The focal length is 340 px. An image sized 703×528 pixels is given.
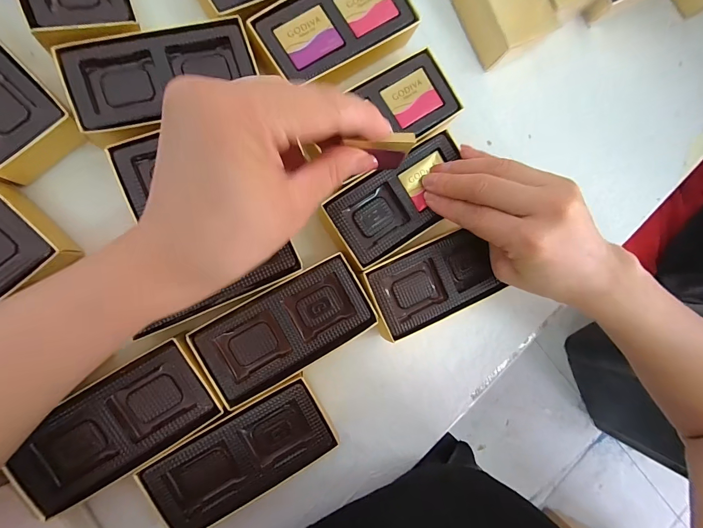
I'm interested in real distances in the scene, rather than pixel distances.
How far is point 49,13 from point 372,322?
0.274m

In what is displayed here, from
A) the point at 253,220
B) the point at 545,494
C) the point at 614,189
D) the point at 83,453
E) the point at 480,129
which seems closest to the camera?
the point at 253,220

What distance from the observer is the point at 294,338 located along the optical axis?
0.238 metres

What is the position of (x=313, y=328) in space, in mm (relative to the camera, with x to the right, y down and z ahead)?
(-27, 45, 241)

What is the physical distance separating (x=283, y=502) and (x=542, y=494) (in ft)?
3.993

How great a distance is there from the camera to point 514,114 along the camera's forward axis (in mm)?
310

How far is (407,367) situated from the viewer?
280 mm

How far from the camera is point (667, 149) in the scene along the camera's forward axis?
33.8 cm

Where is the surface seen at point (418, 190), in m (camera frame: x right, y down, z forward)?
(0.050, -0.055, 0.259)

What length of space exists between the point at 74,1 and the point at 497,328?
1.236ft

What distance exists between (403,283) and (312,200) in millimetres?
118

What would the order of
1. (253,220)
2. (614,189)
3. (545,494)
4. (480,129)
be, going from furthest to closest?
1. (545,494)
2. (614,189)
3. (480,129)
4. (253,220)

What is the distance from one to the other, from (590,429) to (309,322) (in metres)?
1.340

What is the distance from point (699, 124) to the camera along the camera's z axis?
0.348 metres

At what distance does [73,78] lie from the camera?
8.22 inches

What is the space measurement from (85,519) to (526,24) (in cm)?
47.3

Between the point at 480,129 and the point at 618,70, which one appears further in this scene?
the point at 618,70

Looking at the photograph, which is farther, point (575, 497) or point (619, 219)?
point (575, 497)

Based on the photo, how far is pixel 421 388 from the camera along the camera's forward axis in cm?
28.2

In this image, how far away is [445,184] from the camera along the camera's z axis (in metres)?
0.242

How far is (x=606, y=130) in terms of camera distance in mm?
329

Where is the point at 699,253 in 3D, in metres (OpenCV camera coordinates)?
(0.535, -0.016, 0.529)

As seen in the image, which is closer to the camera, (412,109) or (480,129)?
(412,109)
